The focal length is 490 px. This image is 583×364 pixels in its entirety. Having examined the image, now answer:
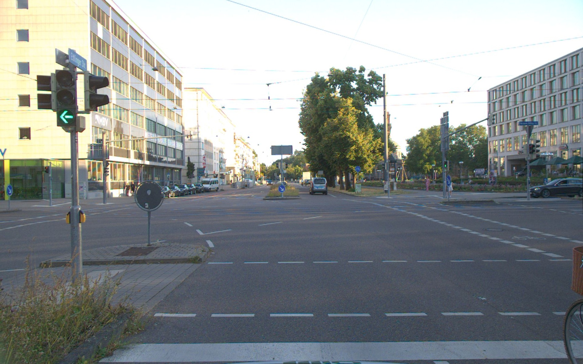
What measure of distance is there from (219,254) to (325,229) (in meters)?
5.70

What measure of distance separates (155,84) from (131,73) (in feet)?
40.5

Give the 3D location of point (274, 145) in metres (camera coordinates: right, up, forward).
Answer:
(-2.09, 3.01, 46.07)

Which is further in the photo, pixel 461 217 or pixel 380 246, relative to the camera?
pixel 461 217

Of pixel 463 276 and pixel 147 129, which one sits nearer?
pixel 463 276

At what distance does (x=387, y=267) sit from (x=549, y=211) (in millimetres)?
14631

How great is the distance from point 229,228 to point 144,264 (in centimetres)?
674

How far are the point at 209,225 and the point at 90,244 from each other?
4915mm

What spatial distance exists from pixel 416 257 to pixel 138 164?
6620cm

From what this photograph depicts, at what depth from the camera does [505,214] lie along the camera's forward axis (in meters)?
20.1

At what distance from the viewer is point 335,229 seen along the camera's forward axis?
15.8 metres

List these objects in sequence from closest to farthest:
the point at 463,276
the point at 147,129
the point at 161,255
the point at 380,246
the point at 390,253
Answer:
1. the point at 463,276
2. the point at 161,255
3. the point at 390,253
4. the point at 380,246
5. the point at 147,129

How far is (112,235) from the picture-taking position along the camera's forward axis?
15249 mm

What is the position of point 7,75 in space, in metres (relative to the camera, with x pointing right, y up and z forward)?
(-30.72, 10.53, 52.13)

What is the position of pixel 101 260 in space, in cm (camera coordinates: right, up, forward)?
(-385, -153, 969)

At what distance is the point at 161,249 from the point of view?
10873 mm

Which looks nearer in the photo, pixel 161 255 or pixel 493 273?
pixel 493 273

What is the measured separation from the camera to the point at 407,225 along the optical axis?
16599mm

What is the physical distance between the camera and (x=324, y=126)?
64006 mm

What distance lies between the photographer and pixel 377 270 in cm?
879

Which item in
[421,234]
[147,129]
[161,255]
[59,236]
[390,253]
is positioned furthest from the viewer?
[147,129]

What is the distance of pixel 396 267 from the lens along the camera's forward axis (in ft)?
29.6

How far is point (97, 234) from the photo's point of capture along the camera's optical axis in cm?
1565
